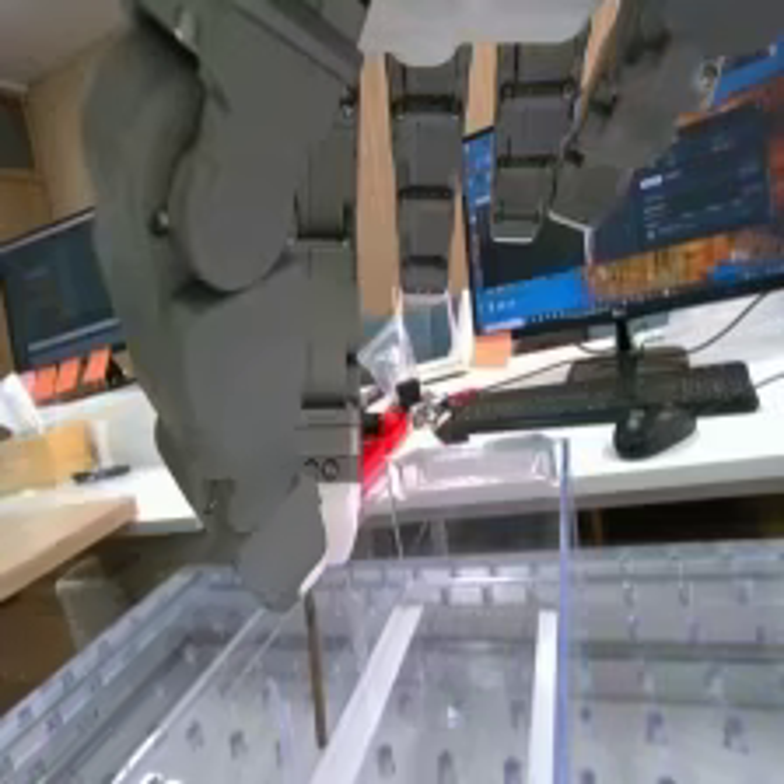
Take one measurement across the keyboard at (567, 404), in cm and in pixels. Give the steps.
Real span ≈ 42.5 cm
Opposite edges: (451, 417), (750, 386)
Apparent span = sqrt((750 - 451)^2 + (417 - 386)^2) = 301 px
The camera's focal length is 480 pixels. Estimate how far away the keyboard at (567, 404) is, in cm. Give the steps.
Depth = focal length * real span / apparent span = 480 * 42.5 / 301 = 67.8 cm
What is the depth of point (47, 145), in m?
4.027
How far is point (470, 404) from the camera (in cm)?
88.0
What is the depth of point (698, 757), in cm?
15.6
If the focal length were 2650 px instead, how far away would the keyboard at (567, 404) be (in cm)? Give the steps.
Depth = focal length * real span / apparent span = 2650 * 42.5 / 301 = 374.2 cm
